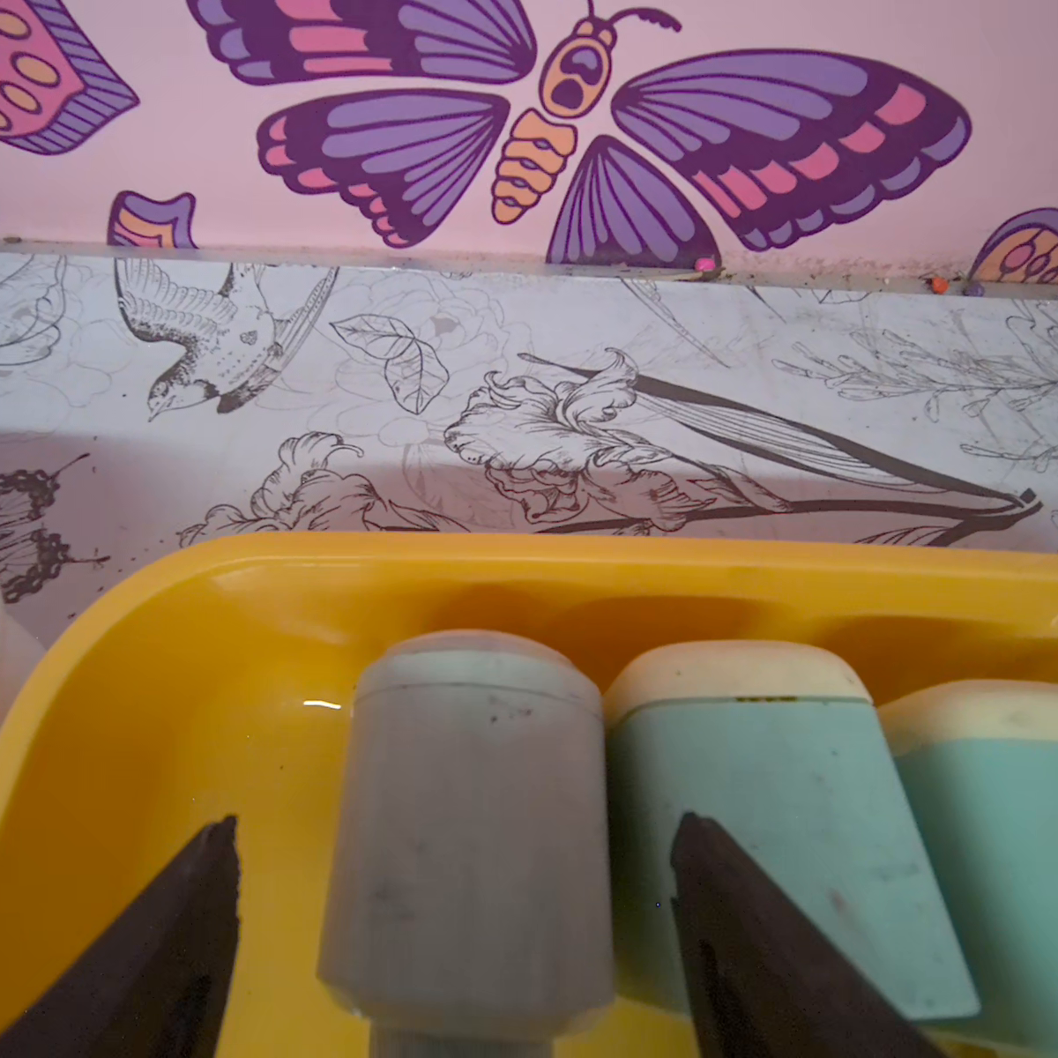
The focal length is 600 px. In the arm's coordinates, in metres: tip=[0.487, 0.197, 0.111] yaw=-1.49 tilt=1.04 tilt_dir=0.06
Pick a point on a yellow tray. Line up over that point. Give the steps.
Yellow tray: at (168, 725)
Going straight down, the gripper lands at: (460, 861)
Offset right in the image ≈ -0.079 m
Offset up in the image ≈ 0.036 m
Image right, in the arm's axes = (cos(yaw), sin(yaw)) = (cos(-1.49), sin(-1.49)) = (0.081, -0.997)
Image up, in the arm's axes = (-sin(yaw), cos(yaw)) = (0.997, 0.081)
Move = offset right · image right + offset up · image up = -0.079 · (0.081, -0.997) + 0.036 · (0.997, 0.081) = (0.029, 0.082) m
Goal = tip + move = (0.487, 0.197) + (0.029, 0.082) = (0.516, 0.279) m
Length of the move = √(0.029² + 0.082²) = 0.087 m
Lined up already (within 0.02 m)? 0.087 ≥ 0.02, so no
